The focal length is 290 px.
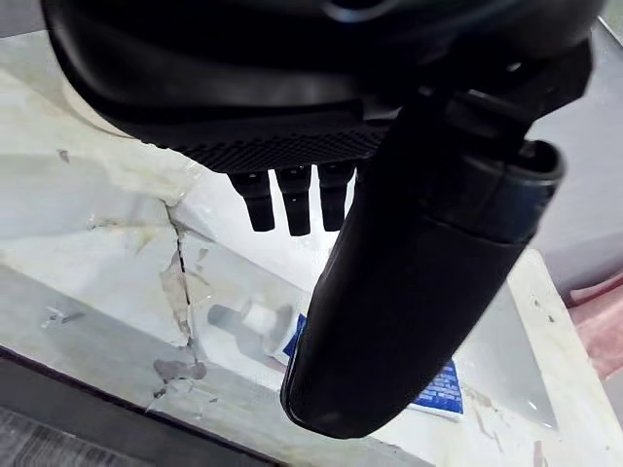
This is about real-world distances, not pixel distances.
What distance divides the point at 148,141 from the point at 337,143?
0.050m

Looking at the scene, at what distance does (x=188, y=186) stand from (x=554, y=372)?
602mm

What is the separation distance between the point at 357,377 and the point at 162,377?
18.9cm

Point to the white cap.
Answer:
[256, 316]

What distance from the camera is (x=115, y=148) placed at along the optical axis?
0.786 feet

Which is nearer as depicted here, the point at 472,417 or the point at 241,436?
the point at 241,436

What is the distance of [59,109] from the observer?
0.226 metres

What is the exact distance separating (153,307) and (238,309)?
57mm

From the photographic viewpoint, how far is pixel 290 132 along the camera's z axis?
0.076 m

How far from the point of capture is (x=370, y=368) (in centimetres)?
7.0

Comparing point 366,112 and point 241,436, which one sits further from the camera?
point 241,436

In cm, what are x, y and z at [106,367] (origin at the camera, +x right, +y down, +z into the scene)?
(-15.3, 8.5, 20.5)

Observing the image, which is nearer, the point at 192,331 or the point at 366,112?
the point at 366,112

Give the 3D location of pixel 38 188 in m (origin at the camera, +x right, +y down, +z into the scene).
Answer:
(-0.186, -0.036, 0.189)

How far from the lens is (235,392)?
208 mm

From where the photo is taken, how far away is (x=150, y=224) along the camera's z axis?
0.730ft

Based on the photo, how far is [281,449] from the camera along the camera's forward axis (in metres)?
0.254

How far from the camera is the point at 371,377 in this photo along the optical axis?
0.071 meters
